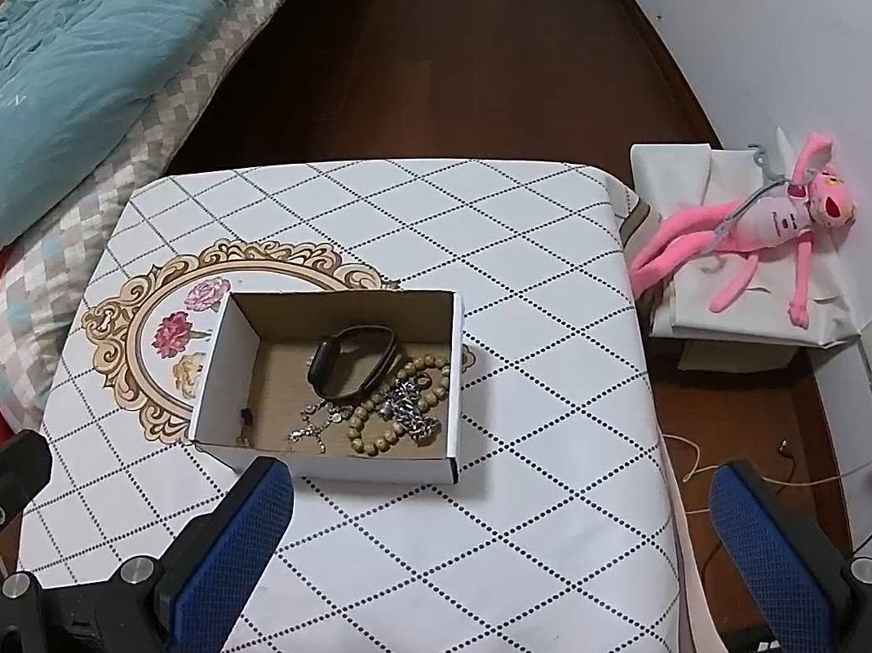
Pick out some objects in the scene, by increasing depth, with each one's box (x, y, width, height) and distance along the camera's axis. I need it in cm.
- black fitness band: [307, 325, 93, 79]; 35.5 cm
- brown bead bracelet: [347, 355, 102, 102]; 37.0 cm
- white cardboard box: [189, 289, 274, 195]; 37.4 cm
- pink panther plush toy: [631, 133, 225, 196]; 67.5 cm

